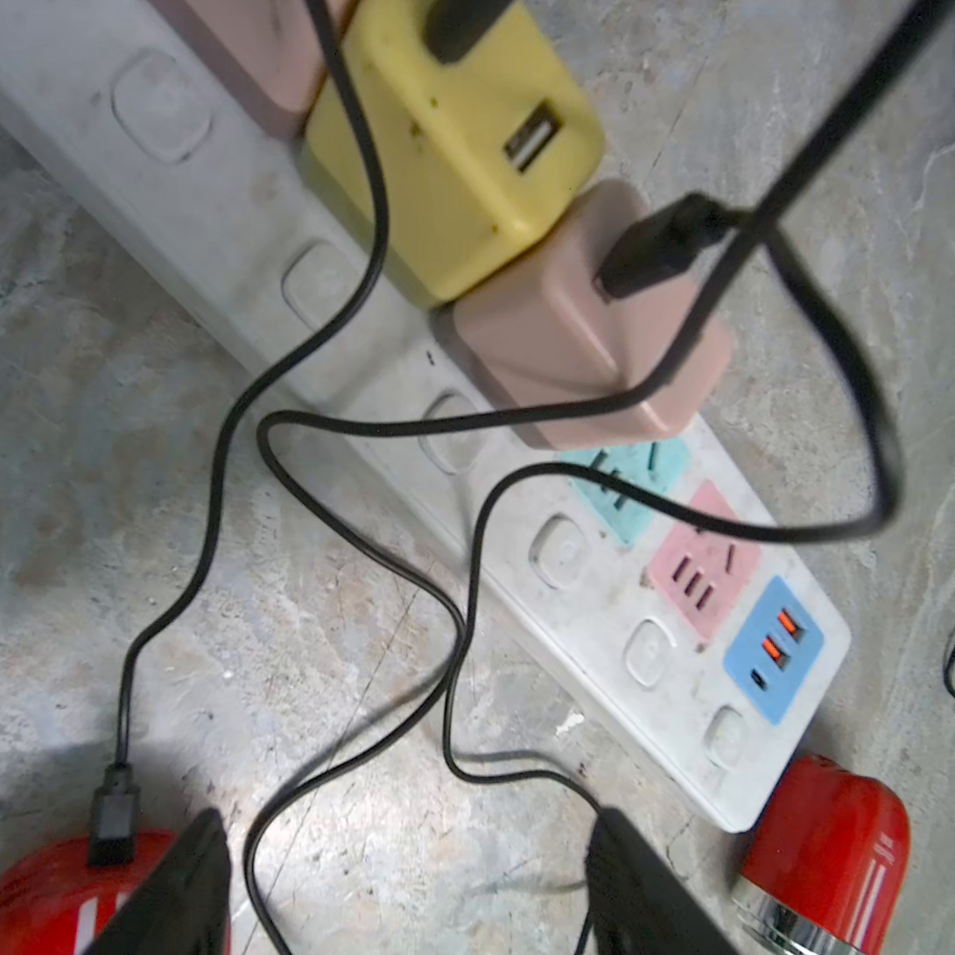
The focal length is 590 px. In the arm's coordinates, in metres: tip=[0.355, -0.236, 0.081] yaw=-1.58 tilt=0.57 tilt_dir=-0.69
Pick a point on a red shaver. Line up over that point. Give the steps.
Red shaver: pixel (35, 906)
Going straight down, the gripper lands at: (313, 683)
Offset right in the picture ≈ -0.062 m
Offset up in the picture ≈ -0.027 m
Picture right, in the arm's axes = (cos(yaw), sin(yaw)) = (cos(-1.58), sin(-1.58)) = (-0.009, -1.000)
Picture up, in the arm's axes = (-sin(yaw), cos(yaw)) = (1.000, -0.009)
Move = offset right · picture right + offset up · picture up = -0.062 · (-0.009, -1.000) + (-0.027) · (1.000, -0.009) = (-0.026, 0.062) m
New position = tip + move = (0.355, -0.236) + (-0.026, 0.062) = (0.329, -0.174) m
Distance to move = √((-0.026)² + 0.062²) = 0.067 m
Lined up before moving (within 0.02 m)? 0.067 ≥ 0.02, so no
